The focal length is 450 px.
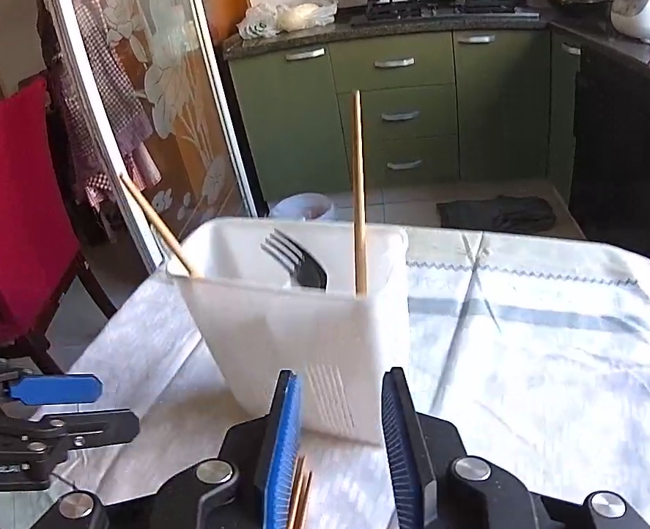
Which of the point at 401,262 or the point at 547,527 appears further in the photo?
the point at 401,262

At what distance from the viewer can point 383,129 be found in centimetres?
174.9

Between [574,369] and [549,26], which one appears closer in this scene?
[574,369]

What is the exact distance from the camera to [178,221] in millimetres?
1251

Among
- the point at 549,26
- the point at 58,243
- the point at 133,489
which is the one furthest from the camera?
the point at 549,26

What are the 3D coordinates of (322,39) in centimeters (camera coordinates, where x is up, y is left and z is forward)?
(83.6, 1.2, 153.9)

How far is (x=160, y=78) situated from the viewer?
117.4 centimetres

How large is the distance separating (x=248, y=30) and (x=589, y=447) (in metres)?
1.898

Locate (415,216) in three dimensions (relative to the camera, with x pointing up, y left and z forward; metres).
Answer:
(0.204, -0.380, 1.866)

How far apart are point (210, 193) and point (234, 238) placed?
1273mm

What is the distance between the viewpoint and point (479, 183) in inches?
73.12

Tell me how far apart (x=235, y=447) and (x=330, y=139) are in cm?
179.4

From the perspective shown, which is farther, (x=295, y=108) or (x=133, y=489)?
(x=295, y=108)

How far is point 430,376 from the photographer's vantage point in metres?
0.360

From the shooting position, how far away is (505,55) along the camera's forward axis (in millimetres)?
1482

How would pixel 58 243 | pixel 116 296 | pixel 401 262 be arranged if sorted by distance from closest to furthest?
pixel 401 262 → pixel 58 243 → pixel 116 296

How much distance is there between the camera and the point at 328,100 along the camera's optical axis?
168.5 centimetres

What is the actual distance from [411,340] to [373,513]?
165mm

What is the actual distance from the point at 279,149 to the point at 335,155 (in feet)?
0.766

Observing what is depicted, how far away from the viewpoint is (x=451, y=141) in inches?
68.76

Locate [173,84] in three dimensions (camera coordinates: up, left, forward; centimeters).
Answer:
(54.7, 46.2, 124.6)

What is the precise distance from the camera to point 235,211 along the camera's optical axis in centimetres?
174.6

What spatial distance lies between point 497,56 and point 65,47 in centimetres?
144.2
